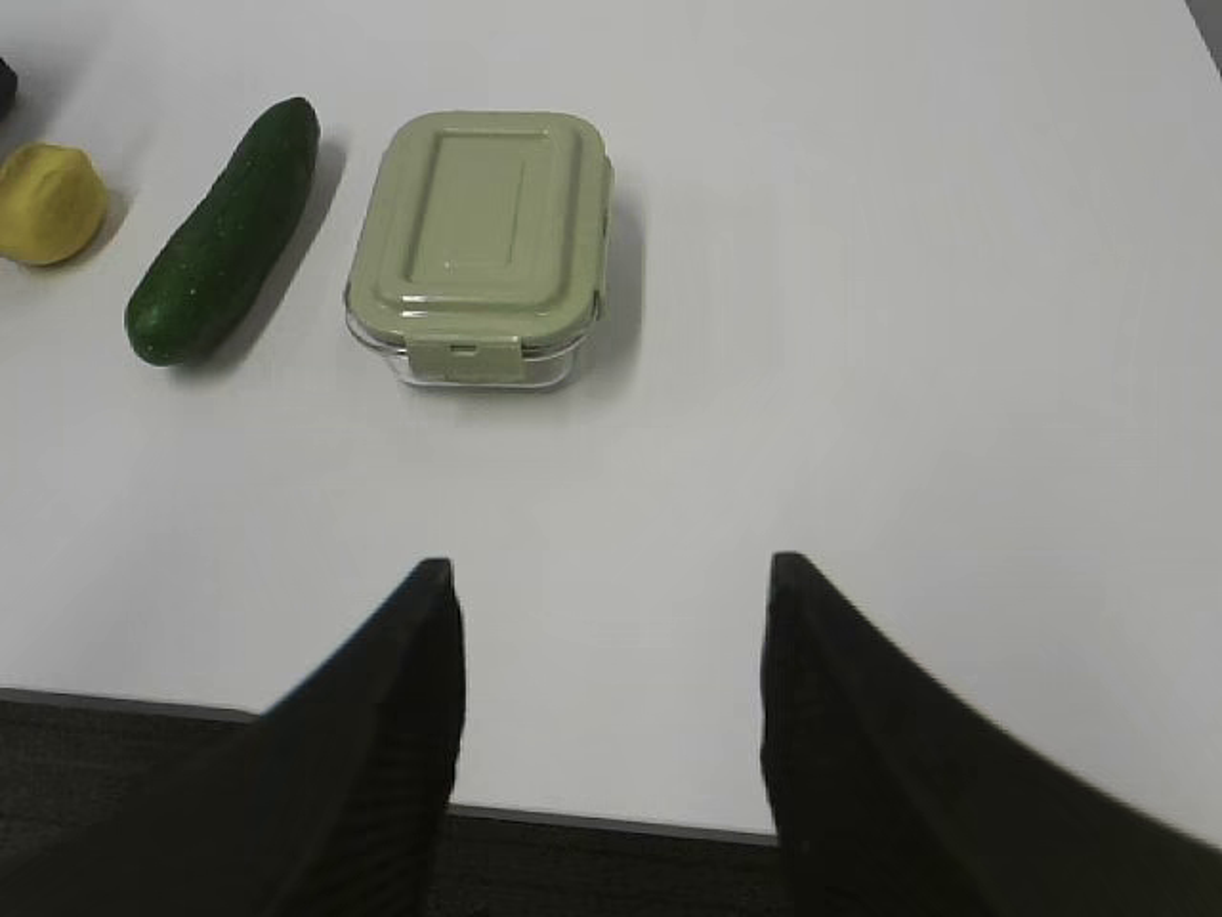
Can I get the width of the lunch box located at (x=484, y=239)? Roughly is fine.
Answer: 4 inches
